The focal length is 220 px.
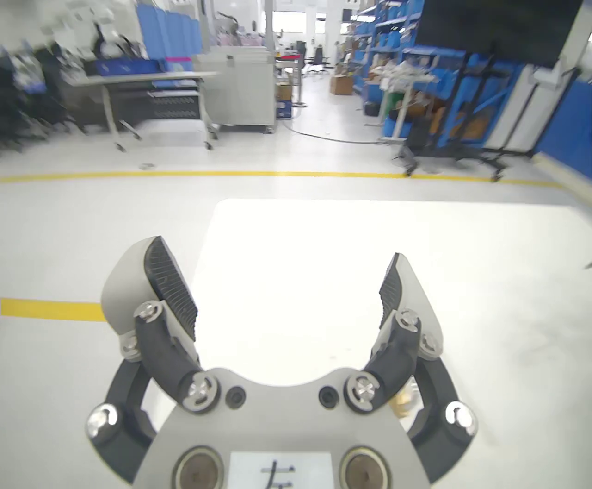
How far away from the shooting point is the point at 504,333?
296 mm

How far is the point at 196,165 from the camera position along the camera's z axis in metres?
2.151

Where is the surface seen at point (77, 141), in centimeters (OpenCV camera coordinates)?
(-263.9, -130.0, 258.5)

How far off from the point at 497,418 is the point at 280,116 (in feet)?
12.640

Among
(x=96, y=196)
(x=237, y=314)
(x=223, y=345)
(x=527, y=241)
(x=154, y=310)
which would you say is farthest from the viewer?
(x=96, y=196)

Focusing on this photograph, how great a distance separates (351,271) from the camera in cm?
37.1

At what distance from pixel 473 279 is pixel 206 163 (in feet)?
7.529

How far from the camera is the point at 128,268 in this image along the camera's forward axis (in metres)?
0.092

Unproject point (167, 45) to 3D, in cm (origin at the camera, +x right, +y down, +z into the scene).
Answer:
(-204.3, -340.1, 350.8)

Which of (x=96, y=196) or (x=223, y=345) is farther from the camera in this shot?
(x=96, y=196)

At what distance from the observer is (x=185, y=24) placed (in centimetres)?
335.7

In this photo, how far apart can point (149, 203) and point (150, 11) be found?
4.021m

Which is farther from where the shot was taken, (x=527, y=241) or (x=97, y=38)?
(x=97, y=38)

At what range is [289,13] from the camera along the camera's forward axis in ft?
15.378

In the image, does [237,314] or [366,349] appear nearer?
[366,349]

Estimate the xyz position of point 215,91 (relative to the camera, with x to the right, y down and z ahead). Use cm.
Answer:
(-86.7, -185.3, 259.4)

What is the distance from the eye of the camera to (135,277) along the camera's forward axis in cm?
9.0

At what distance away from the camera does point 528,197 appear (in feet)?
6.310

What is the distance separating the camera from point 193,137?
8.707 ft

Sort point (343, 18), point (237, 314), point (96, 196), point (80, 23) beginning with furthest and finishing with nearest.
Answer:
point (343, 18), point (80, 23), point (96, 196), point (237, 314)

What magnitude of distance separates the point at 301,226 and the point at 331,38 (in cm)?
684.9

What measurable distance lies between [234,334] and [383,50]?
4976 mm

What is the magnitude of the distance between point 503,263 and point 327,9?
6.914 metres
